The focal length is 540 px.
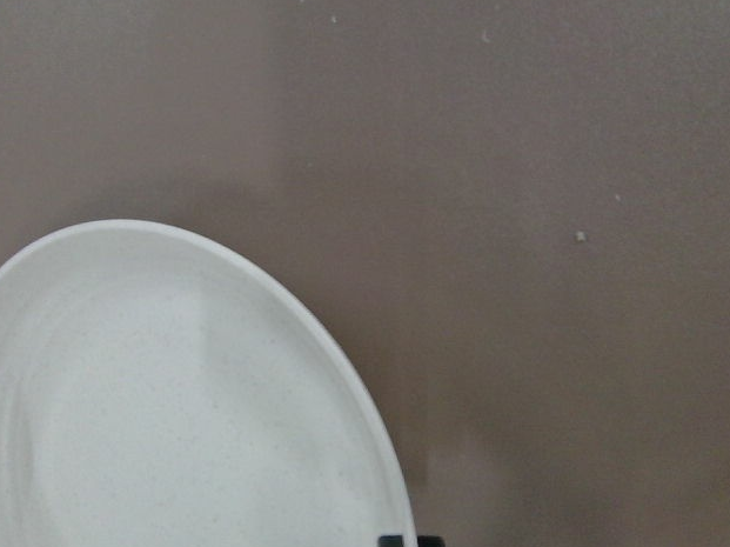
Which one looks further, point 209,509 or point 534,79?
point 209,509

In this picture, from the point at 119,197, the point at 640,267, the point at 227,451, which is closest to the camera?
the point at 640,267

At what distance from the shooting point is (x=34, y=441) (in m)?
0.227

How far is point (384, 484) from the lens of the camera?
17.0 cm

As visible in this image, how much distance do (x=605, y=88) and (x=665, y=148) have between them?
0.025 meters

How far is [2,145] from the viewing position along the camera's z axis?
0.240 m

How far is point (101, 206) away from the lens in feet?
0.737

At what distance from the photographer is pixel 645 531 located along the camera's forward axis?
16.6 cm

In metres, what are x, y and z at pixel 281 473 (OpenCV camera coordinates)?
(-0.029, 0.069, 0.189)

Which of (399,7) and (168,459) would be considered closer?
(399,7)

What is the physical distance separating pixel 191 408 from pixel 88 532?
76mm

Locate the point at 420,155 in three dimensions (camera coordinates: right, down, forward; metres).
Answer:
(0.018, -0.039, 0.180)

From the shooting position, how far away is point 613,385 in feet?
0.545

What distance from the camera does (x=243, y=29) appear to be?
19.8 cm

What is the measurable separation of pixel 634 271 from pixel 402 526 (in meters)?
0.102

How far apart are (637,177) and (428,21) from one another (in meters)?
0.082

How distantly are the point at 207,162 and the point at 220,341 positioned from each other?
0.224 ft

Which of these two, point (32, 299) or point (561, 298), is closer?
point (561, 298)

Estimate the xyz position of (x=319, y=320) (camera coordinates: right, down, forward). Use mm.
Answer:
(-16, 17, 196)

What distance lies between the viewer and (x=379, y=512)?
0.172 m

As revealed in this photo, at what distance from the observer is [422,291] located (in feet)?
0.600

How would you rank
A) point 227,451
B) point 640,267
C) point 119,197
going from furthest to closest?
point 119,197
point 227,451
point 640,267
